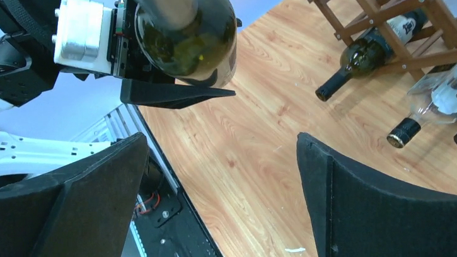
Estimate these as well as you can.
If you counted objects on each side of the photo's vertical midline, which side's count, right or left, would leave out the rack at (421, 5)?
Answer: left
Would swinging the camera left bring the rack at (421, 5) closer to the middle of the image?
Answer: no
